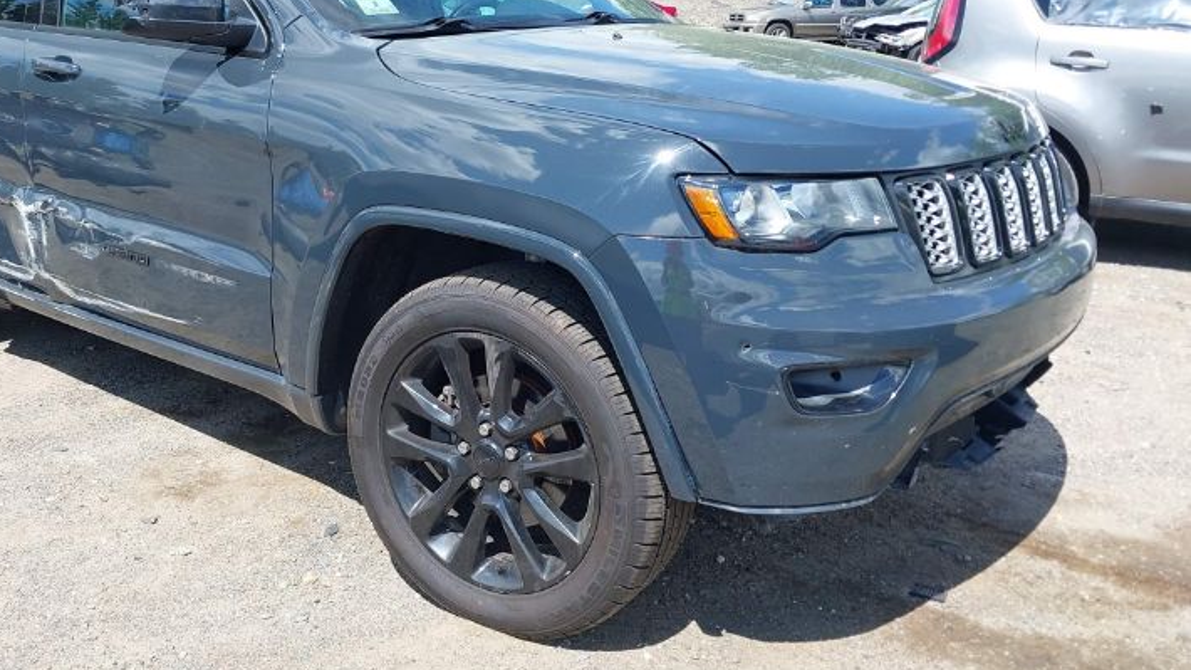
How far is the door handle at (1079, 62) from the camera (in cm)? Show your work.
Edges: (1050, 61), (1108, 61)
Actual size ≈ 30.8 cm
Apparent size = 1108 - 1050 = 58 px
Focal length ≈ 1180 px
Depth = focal length · actual size / apparent size = 1180 · 30.8 / 58 = 626.6 cm
